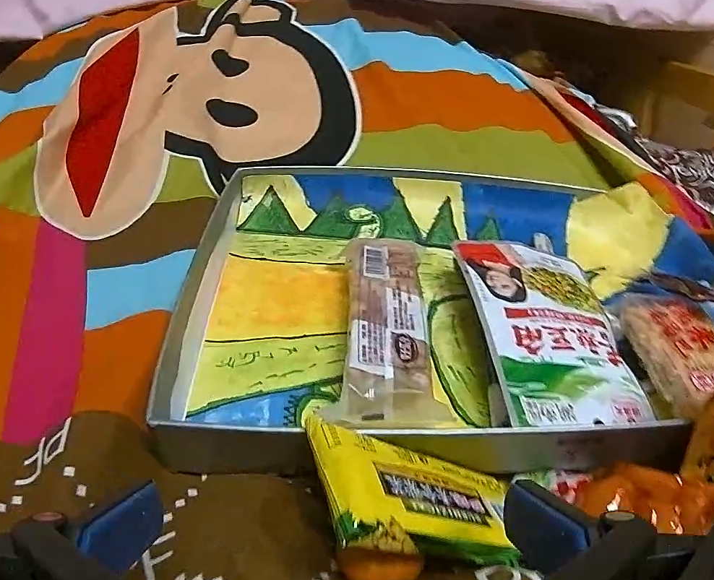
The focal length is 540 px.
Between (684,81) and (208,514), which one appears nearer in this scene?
(208,514)

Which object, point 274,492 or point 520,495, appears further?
point 274,492

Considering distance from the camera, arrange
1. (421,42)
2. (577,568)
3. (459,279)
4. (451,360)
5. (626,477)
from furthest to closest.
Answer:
(421,42)
(459,279)
(451,360)
(626,477)
(577,568)

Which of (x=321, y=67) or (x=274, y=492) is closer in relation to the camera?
(x=274, y=492)

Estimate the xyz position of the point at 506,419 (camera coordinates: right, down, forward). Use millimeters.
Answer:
(67, 56, 227)

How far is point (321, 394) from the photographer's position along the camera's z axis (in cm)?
26.1

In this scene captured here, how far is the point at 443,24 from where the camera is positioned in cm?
60.4

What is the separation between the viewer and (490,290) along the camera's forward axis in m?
0.289

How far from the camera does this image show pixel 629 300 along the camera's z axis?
312 mm

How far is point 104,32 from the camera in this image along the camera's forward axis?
1.623 feet

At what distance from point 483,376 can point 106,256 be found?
0.242 m

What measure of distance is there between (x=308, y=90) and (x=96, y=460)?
39.6cm

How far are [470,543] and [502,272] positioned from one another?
0.174 metres

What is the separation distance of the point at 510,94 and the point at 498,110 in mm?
45

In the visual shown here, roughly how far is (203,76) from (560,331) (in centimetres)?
38.0

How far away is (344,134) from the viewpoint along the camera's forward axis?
46.3 centimetres

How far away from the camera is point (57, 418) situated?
20.9 cm

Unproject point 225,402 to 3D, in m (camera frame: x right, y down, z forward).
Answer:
(-0.064, 0.055, 0.254)

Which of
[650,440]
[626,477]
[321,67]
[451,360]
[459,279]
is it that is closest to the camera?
[626,477]

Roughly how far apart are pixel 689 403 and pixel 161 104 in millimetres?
439

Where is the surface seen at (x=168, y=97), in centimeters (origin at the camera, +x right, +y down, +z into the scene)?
(-15.9, -17.0, 42.4)

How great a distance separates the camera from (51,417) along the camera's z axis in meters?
0.209

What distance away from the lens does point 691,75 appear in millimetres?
588
